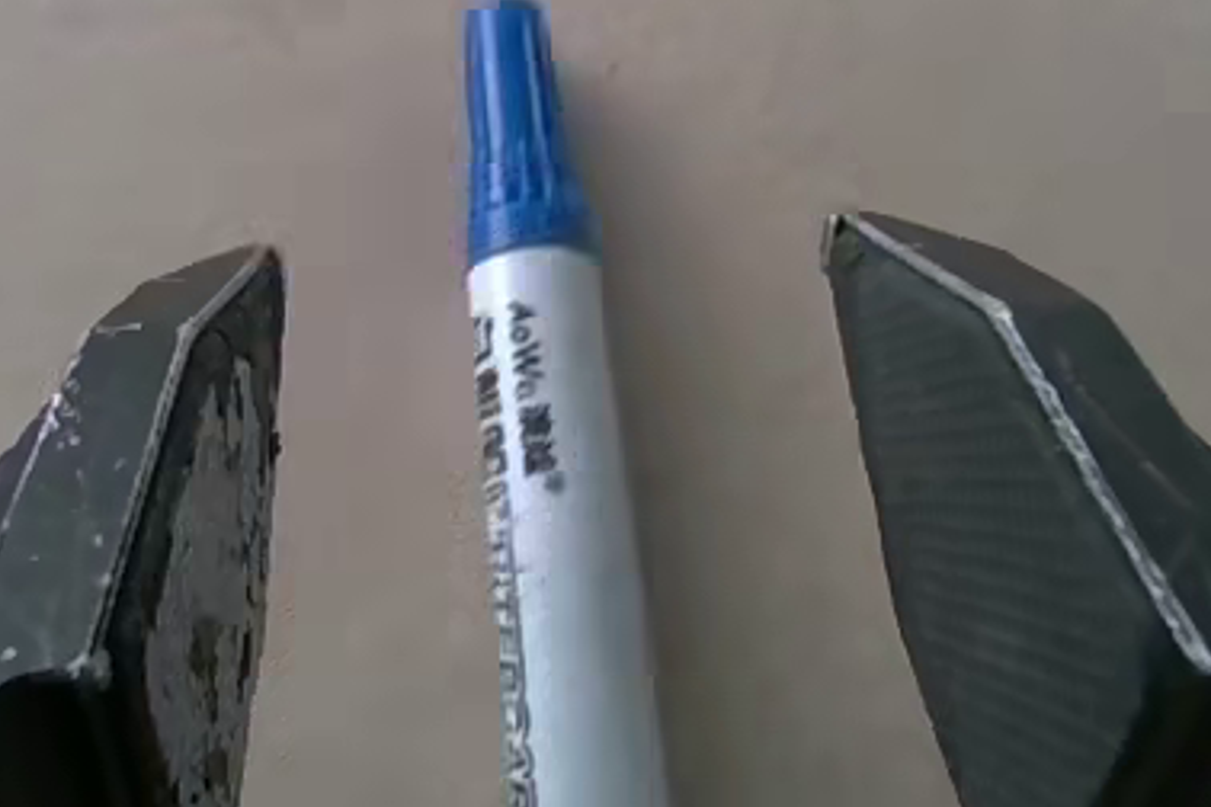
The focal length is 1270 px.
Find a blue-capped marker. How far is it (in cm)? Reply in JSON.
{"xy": [587, 798], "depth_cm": 10.4}
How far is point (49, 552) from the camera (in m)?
0.063
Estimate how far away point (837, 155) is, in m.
0.147
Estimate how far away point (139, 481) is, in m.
0.065
